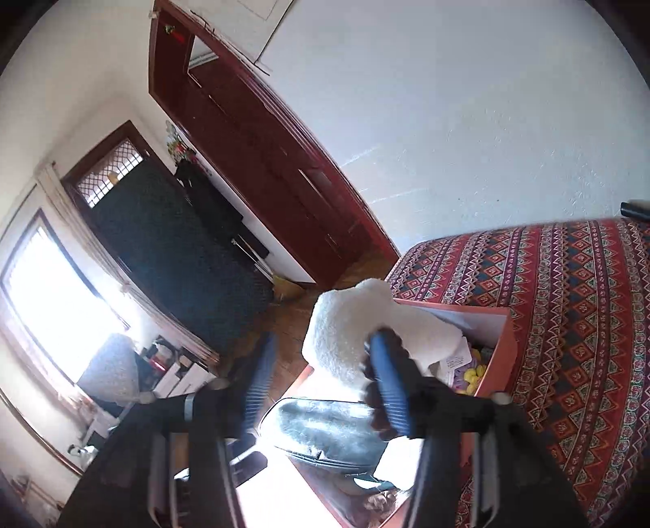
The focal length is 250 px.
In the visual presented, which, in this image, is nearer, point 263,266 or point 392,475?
point 392,475

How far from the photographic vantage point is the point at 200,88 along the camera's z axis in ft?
4.157

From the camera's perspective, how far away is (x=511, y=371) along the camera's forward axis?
26.6cm

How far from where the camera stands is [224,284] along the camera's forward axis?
2152 mm

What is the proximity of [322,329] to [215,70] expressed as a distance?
78.19 inches

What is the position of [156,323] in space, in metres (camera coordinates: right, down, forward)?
(-1.431, 0.481, 1.798)

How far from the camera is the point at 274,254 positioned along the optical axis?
6.418 ft

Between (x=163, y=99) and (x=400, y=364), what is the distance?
1943 millimetres

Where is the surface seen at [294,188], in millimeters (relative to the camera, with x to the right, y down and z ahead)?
(-181, -551, 1647)

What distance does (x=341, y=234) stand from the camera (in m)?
1.834

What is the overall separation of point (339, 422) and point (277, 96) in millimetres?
919

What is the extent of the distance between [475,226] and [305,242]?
1213 mm

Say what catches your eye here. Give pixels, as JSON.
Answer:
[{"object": "bracelet", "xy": [376, 402]}, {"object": "red patterned cover", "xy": [569, 305]}]

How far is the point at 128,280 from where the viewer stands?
5.536 feet

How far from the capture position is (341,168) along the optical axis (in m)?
0.821

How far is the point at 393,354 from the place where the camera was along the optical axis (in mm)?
97

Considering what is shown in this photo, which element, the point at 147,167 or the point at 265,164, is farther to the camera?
the point at 147,167

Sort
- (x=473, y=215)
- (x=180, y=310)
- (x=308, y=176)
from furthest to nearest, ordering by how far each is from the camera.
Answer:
(x=180, y=310) > (x=308, y=176) > (x=473, y=215)
